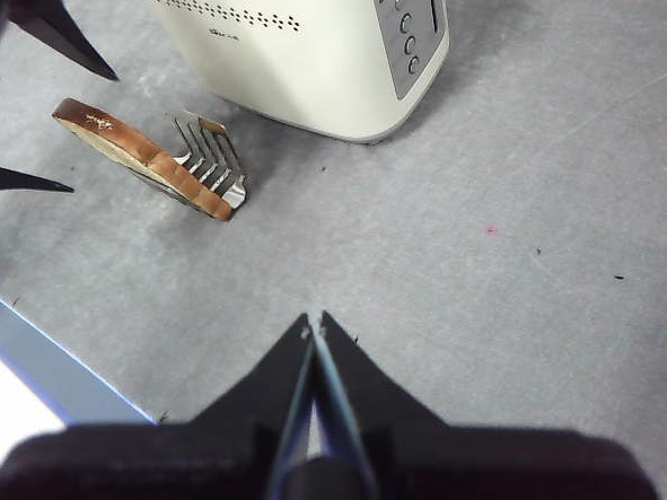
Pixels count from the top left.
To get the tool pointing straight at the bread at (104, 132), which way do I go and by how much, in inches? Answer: The offset is 5.8 inches to the left and 0.2 inches up.
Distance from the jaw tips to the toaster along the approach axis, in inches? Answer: I'd say 10.7 inches.
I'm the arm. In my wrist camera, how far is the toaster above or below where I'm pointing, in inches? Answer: 2.4 inches up relative to the gripper axis.
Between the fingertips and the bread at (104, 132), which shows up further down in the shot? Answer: In the shot, the fingertips appear further down.
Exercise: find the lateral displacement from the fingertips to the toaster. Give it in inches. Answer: About 0.4 inches to the right.
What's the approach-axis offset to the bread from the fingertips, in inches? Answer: Approximately 10.1 inches.
